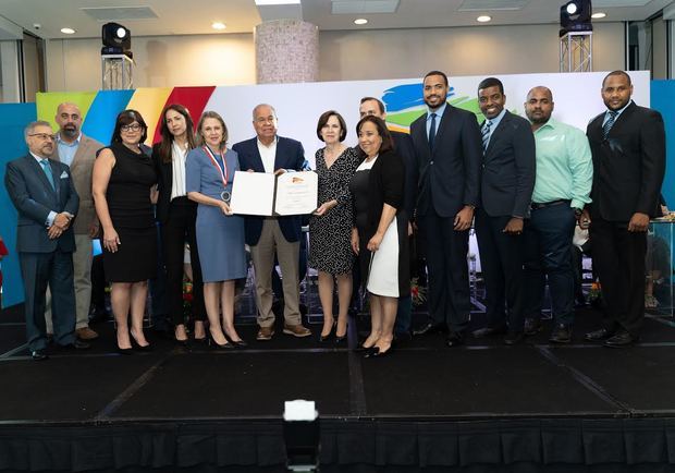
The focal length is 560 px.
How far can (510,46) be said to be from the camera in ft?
31.7

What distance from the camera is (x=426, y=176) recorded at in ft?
12.1

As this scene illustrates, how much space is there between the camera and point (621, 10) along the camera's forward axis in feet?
28.7

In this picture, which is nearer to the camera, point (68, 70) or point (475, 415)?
point (475, 415)

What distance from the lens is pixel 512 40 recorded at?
966 cm

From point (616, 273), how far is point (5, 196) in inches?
233

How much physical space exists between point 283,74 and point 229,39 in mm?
2576

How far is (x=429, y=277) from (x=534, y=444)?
5.23ft

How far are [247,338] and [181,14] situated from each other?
20.6 ft

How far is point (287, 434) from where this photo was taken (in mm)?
1169

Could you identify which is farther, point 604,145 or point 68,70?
point 68,70

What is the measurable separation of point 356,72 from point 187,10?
9.93 ft

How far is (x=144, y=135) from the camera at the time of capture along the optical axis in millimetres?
3691

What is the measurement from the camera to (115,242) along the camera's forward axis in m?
3.53

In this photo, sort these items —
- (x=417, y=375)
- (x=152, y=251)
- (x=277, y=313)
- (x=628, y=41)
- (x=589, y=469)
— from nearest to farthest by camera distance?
(x=589, y=469)
(x=417, y=375)
(x=152, y=251)
(x=277, y=313)
(x=628, y=41)

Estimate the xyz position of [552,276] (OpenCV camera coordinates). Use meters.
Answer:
(1.45, 0.27, 3.76)

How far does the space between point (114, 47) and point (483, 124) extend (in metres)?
5.20

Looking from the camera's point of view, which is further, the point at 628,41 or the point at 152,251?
the point at 628,41

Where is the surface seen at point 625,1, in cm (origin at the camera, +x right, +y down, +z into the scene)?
(428, -349, 827)

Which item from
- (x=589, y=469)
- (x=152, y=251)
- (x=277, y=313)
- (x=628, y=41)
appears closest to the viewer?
(x=589, y=469)

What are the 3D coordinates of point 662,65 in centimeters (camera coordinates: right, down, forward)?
(535, -280, 916)

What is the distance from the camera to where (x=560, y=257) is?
367 cm

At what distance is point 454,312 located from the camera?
3.75m
